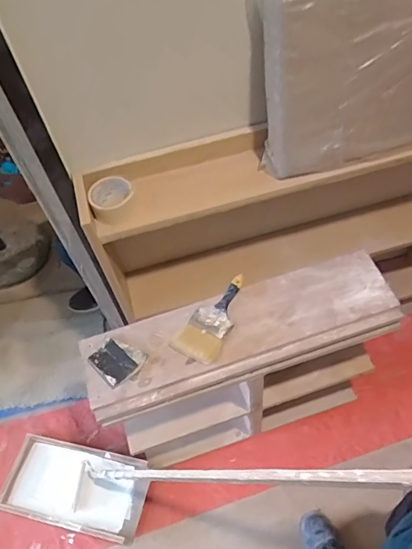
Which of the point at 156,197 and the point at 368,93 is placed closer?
the point at 368,93

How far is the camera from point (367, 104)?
0.97 metres

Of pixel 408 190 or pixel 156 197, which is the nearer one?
pixel 156 197

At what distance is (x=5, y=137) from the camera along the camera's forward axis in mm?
905

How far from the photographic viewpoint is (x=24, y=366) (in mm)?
1743

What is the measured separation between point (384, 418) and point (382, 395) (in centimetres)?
8.6

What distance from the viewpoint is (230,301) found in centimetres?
106.0

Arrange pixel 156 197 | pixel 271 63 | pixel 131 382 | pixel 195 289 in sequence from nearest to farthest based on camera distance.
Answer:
pixel 271 63 → pixel 131 382 → pixel 156 197 → pixel 195 289

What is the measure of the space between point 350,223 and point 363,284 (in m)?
0.41

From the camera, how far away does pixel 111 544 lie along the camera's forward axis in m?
1.31

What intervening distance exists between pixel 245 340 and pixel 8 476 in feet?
3.36

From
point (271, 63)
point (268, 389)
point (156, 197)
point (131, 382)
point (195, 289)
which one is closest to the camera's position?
point (271, 63)

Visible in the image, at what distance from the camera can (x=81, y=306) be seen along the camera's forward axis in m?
1.83

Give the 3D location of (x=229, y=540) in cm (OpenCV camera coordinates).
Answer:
(7.2, 83.6, 129.7)

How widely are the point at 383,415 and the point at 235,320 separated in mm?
857

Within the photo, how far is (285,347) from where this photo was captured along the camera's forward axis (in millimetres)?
1000

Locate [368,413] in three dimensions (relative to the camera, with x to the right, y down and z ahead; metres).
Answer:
(0.587, 0.503, 1.527)

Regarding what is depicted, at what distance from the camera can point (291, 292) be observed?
3.548ft

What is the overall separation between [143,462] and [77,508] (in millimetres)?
247

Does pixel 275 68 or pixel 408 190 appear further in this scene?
pixel 408 190

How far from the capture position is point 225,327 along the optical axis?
1.01 meters

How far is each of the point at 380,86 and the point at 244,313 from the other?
561 millimetres

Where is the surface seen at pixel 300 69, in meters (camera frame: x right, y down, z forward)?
(0.182, -0.391, 0.890)
